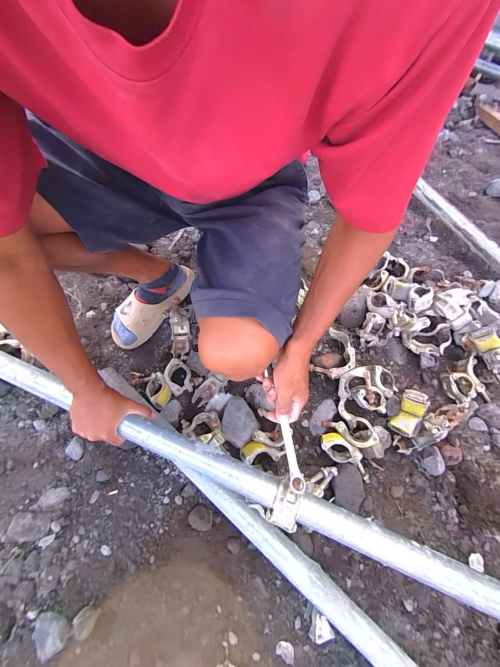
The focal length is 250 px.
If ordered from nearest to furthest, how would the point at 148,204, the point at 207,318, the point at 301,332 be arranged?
1. the point at 207,318
2. the point at 301,332
3. the point at 148,204

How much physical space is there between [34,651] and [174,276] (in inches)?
28.63

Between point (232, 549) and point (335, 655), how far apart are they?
0.260 meters

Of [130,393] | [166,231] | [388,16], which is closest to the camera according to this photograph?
[388,16]

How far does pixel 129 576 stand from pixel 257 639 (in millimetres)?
264

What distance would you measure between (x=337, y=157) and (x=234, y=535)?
0.659 m

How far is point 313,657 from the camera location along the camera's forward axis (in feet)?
1.519

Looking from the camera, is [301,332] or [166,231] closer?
[301,332]

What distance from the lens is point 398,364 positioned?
66.3 centimetres

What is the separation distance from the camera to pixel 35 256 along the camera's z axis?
0.311 m

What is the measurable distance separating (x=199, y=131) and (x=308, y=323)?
0.889ft

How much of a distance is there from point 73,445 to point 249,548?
0.431m

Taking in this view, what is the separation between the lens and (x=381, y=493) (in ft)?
1.849

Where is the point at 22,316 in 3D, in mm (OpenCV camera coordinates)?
(-292, -22, 322)

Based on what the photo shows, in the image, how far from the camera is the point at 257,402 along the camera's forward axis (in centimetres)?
59.6

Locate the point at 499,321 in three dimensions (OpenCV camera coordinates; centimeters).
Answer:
(71.8, -3.3, 72.0)

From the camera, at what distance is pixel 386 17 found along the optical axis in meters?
0.130

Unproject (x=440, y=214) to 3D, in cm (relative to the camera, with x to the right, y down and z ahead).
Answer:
(63.3, -39.5, 83.3)

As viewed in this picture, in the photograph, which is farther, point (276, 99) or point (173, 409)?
point (173, 409)

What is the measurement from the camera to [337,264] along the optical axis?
1.170 ft

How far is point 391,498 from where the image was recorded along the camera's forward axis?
0.565m

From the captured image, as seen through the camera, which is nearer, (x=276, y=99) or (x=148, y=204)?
(x=276, y=99)

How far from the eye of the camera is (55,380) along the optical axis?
0.513 meters
